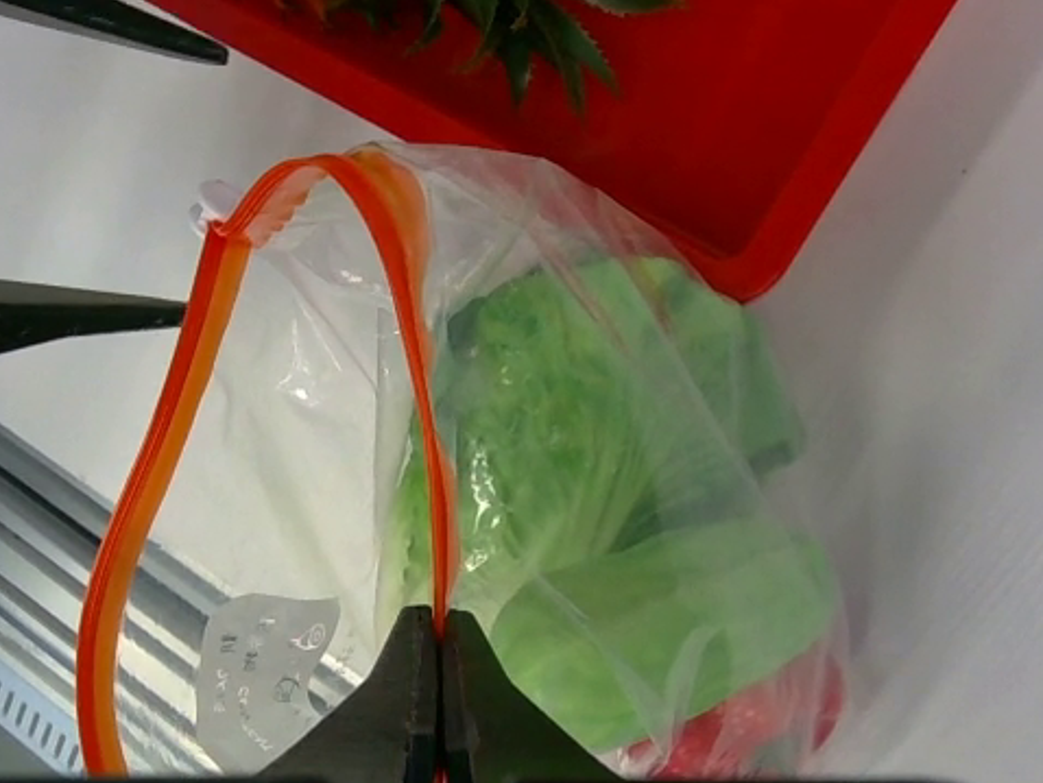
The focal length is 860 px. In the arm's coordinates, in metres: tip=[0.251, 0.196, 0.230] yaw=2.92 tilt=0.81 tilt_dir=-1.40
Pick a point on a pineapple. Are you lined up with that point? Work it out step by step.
Pineapple: pixel (520, 16)
Going straight down, the gripper lands at: (582, 530)
Error right in the image ≈ -0.030 m
Error up in the image ≈ 0.159 m
Image right, in the arm's axes = (cos(yaw), sin(yaw)) = (cos(2.92), sin(2.92)) = (-0.976, 0.220)
Image up, in the arm's axes = (-sin(yaw), cos(yaw)) = (-0.220, -0.976)
Move = error right * image right + error up * image up = -0.030 * (-0.976, 0.220) + 0.159 * (-0.220, -0.976) = (-0.006, -0.162) m
Goal = tip + move = (0.251, 0.196) + (-0.006, -0.162) = (0.245, 0.034) m
Length of the move = sqrt((-0.006)^2 + (-0.162)^2) = 0.162 m
Lined up (within 0.02 m)? 0.162 >= 0.02, so no
